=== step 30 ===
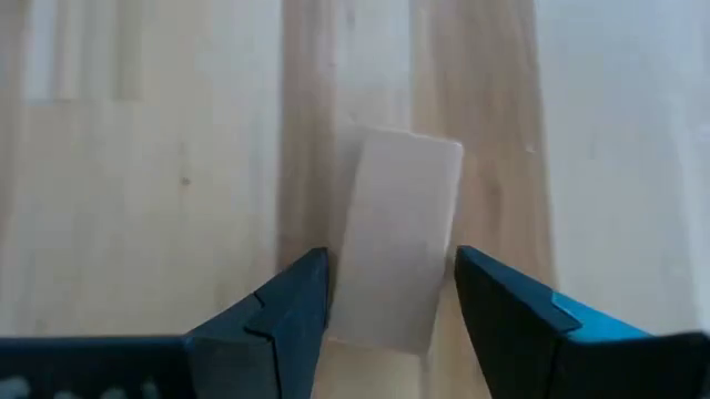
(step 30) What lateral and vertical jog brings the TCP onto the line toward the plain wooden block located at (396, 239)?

left by 0.000m, up by 0.006m

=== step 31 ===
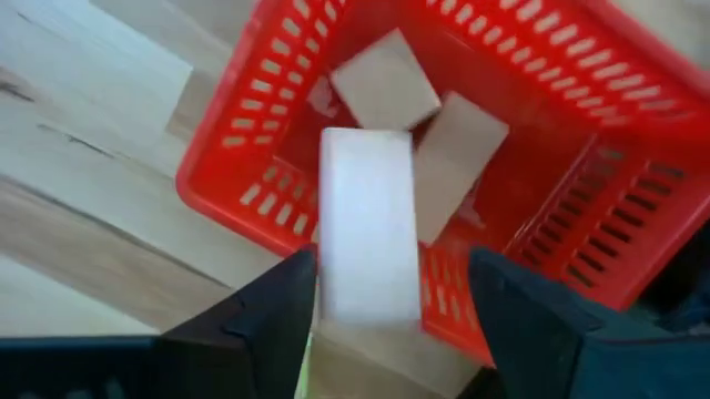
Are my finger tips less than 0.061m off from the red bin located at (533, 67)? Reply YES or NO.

NO

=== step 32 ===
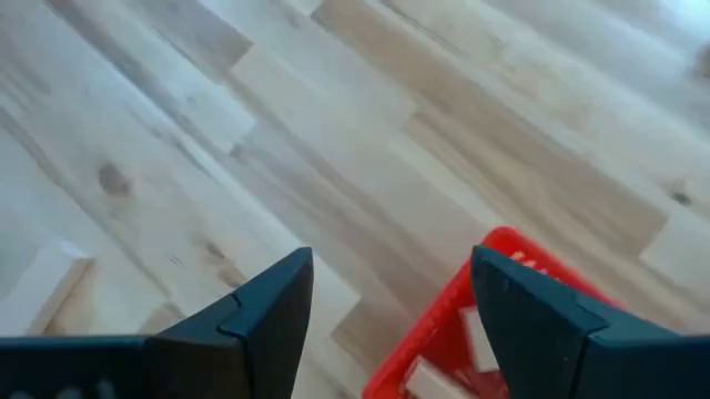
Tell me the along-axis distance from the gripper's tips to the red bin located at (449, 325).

0.060m

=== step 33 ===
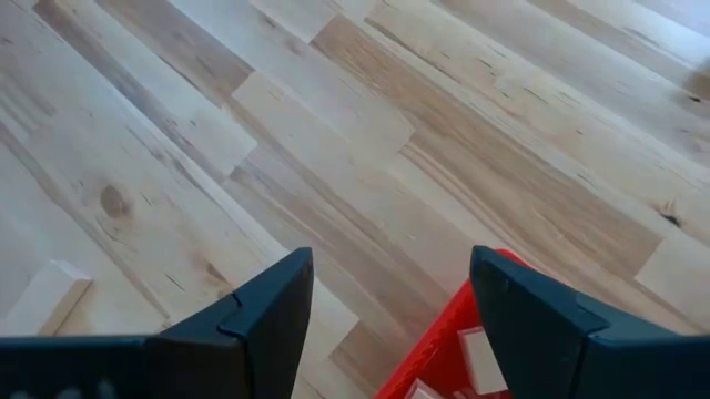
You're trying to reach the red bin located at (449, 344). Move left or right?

right

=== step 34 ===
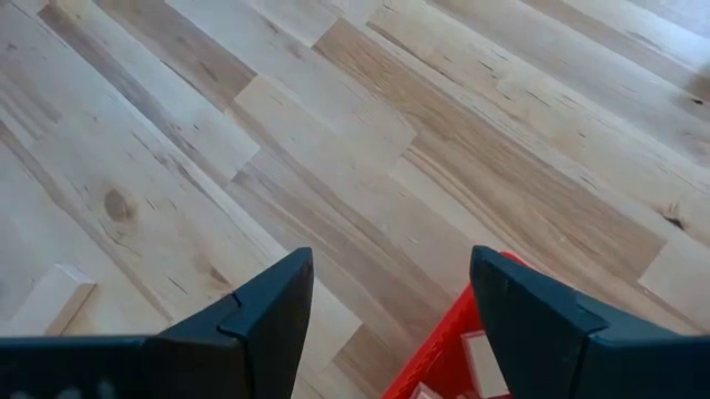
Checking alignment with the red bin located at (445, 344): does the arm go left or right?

right

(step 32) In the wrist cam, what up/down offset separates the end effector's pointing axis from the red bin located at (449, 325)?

down by 0.073m

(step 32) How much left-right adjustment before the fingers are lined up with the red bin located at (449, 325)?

right by 0.035m

